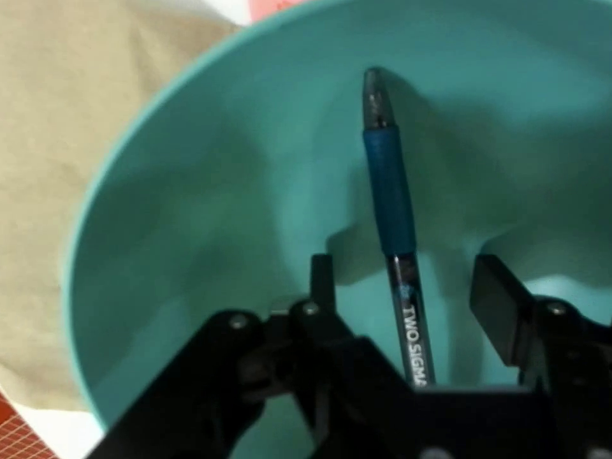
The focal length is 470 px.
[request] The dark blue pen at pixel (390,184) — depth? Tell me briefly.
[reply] 0.142 m or so.
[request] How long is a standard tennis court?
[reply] A standard tennis court is 23.77 metres (78 feet) long.
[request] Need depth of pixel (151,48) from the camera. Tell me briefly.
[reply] Looks like 0.142 m.
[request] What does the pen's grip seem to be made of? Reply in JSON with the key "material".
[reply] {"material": "rubber"}
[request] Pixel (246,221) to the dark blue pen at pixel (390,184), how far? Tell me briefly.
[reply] 0.050 m or so.
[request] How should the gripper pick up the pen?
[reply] Close the jaws gently on opposite sides of its barrel, then lift it straight up.
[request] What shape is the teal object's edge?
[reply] Round and curved
